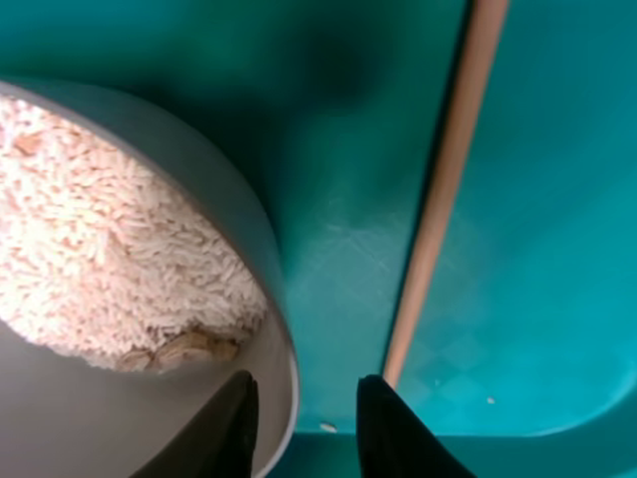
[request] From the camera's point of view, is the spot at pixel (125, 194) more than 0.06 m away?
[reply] yes
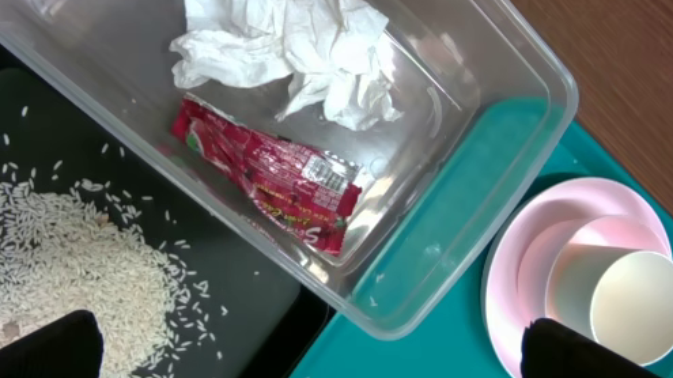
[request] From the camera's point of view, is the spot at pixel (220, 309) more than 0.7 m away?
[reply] no
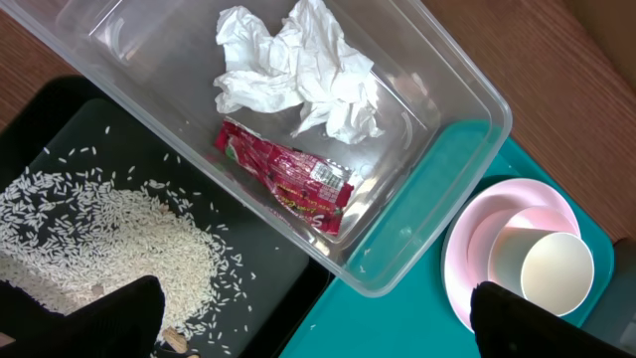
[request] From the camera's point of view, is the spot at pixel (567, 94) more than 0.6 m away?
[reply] no
